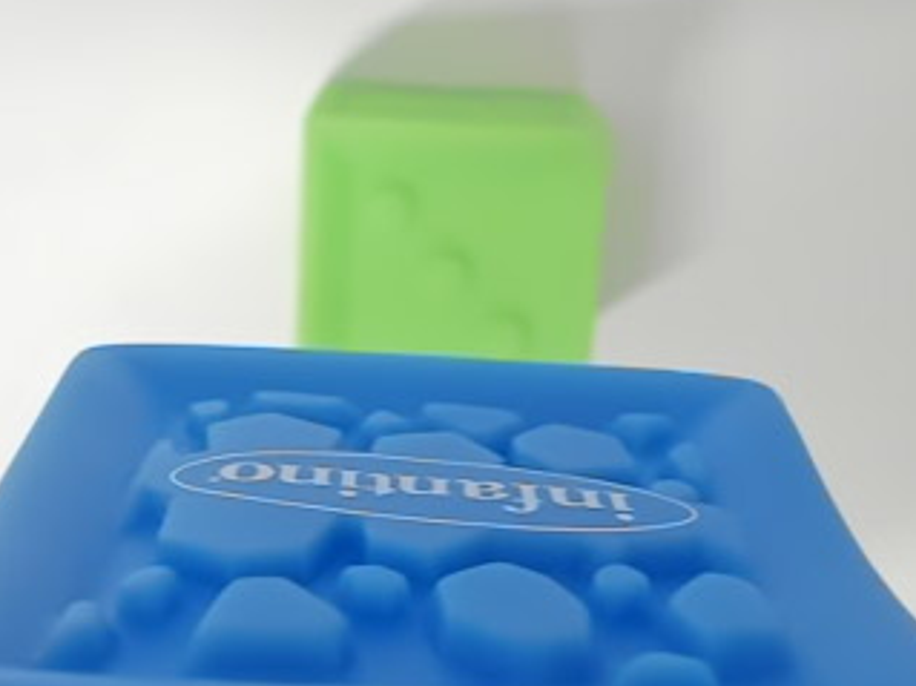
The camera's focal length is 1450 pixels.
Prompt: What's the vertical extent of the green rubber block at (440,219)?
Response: 5 centimeters

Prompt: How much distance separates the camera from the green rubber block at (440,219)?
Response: 26 centimeters

